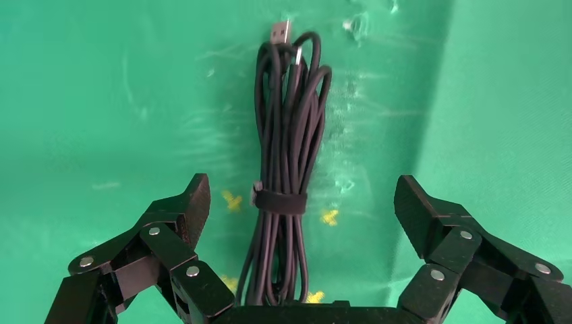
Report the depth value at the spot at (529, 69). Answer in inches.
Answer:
Roughly 6.5 in.
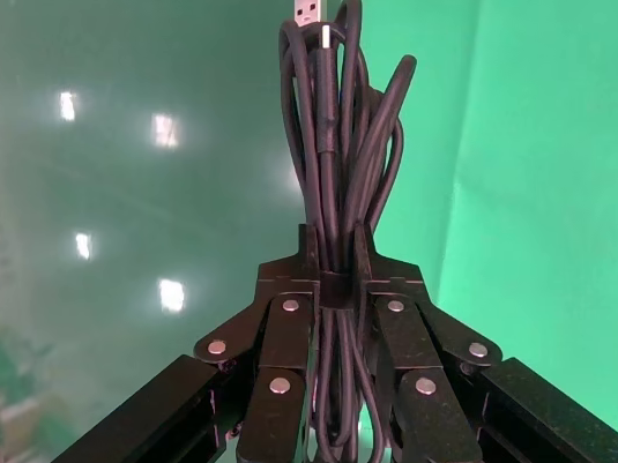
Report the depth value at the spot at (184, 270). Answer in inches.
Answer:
Roughly 24.1 in.
